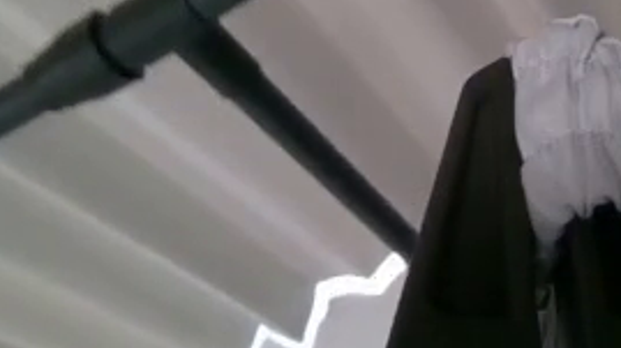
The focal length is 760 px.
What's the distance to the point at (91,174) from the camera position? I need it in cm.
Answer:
127.0cm
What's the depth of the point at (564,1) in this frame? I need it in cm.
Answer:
111.7cm
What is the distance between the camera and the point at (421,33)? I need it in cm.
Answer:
114.4cm
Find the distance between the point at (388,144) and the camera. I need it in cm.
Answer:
131.1cm
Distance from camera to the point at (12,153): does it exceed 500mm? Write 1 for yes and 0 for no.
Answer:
1
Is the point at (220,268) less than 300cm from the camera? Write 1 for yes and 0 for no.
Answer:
1
